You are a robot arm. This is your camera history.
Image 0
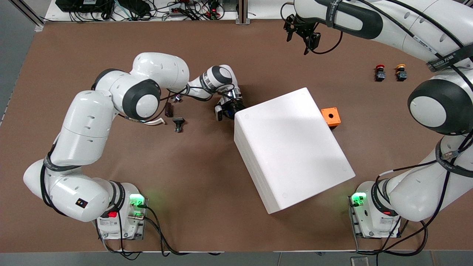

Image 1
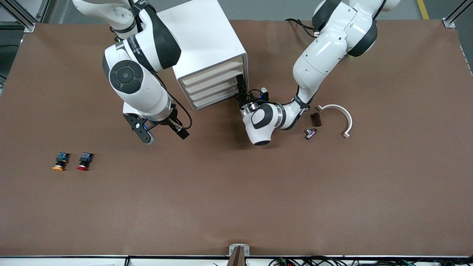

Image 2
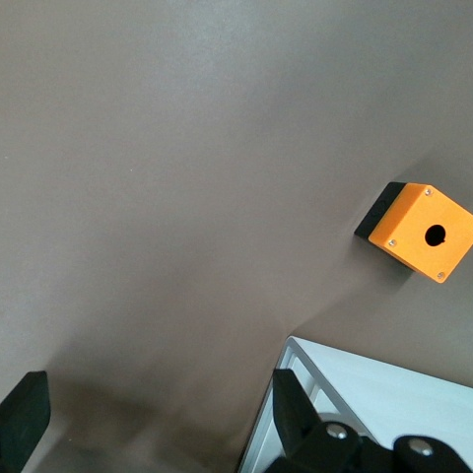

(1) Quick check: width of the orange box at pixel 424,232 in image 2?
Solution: 8.5 centimetres.
